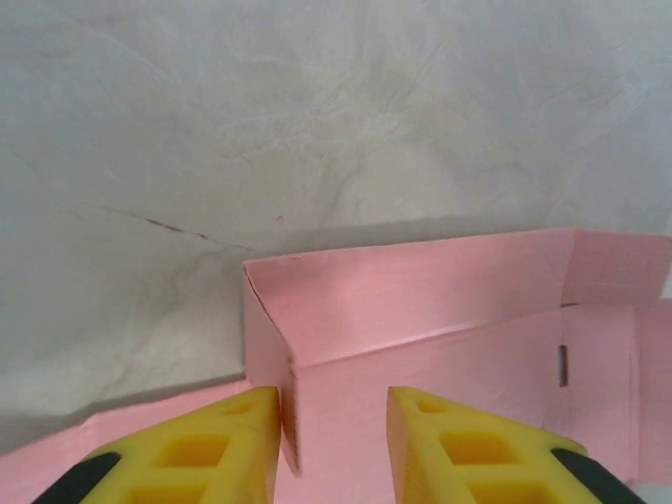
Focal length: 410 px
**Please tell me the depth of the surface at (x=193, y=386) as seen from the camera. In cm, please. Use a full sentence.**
The camera's distance to the surface at (x=193, y=386) comes out to 12.5 centimeters.

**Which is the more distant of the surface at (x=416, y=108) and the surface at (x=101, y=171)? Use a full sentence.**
Of the surface at (x=416, y=108) and the surface at (x=101, y=171), the camera is farther from the surface at (x=416, y=108).

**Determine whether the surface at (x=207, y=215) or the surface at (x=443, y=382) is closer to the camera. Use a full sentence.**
Between the surface at (x=207, y=215) and the surface at (x=443, y=382), the one that comes first in depth is the surface at (x=207, y=215).

